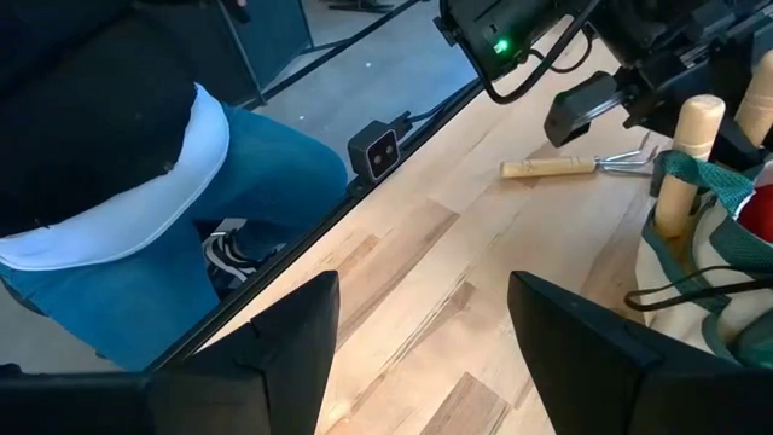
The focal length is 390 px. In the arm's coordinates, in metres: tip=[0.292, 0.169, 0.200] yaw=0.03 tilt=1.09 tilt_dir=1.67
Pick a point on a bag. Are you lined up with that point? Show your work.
Bag: pixel (679, 270)
Where the gripper would land if it went straight down: below the picture
Offset right in the picture ~ 0.135 m
Offset up in the picture ~ 0.063 m
Picture right, in the arm's axes = (cos(yaw), sin(yaw)) = (cos(0.03), sin(0.03)) = (1.000, 0.030)
Picture up, in the arm's axes = (-sin(yaw), cos(yaw)) = (-0.030, 1.000)
Move = offset right * picture right + offset up * picture up = 0.135 * (1.000, 0.030) + 0.063 * (-0.030, 1.000) = (0.133, 0.067) m
New position = tip + move = (0.292, 0.169) + (0.133, 0.067) = (0.425, 0.236) m
Distance to move = sqrt(0.133**2 + 0.067**2) = 0.149 m
Lined up (within 0.02 m)? 0.149 >= 0.02, so no
